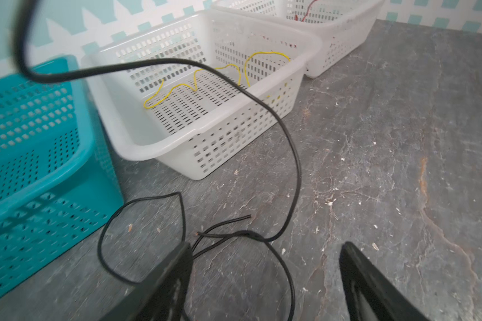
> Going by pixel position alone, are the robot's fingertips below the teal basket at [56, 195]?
yes
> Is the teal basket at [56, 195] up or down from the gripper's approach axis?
down
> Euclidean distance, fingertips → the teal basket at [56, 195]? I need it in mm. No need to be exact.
approximately 200 millimetres
